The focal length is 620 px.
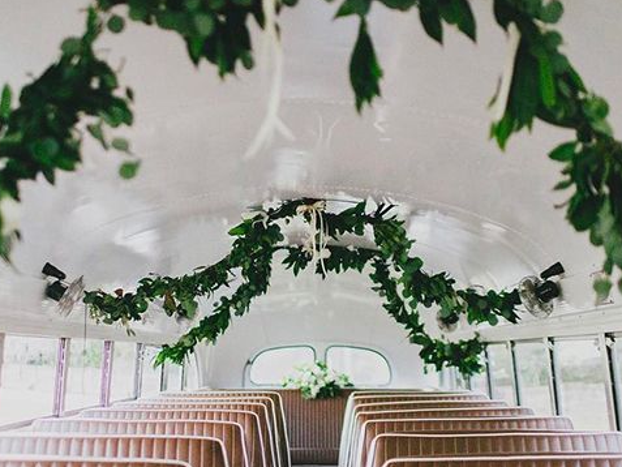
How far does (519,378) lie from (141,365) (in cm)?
461

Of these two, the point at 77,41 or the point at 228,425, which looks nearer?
the point at 77,41

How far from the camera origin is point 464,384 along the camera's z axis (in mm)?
8472

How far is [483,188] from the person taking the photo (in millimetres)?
3881

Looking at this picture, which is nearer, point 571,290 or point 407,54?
point 407,54

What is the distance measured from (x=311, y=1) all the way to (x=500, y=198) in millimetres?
2328

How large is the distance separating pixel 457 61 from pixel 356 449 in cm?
260

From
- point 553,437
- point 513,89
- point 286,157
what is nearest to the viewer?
point 513,89

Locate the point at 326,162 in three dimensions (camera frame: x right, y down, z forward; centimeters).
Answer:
(10, -44, 387)

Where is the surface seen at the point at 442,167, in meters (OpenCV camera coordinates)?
(0.78, -0.39, 3.69)

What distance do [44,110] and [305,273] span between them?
7.61m

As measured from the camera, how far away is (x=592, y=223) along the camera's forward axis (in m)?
1.33

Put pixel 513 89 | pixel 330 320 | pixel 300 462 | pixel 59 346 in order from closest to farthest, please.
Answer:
pixel 513 89
pixel 59 346
pixel 300 462
pixel 330 320

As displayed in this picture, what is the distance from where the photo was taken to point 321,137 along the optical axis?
3.42m

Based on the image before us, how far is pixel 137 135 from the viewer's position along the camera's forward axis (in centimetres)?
302

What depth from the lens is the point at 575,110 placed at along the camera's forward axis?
132 centimetres

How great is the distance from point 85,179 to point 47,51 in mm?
1504

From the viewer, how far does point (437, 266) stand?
7160mm

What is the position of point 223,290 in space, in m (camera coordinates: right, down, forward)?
(-1.29, 0.84, 9.18)

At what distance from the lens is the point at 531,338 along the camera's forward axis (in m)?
5.77

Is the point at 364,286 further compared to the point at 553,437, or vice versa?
the point at 364,286

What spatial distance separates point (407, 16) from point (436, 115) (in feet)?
2.74

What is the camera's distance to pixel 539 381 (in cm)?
591
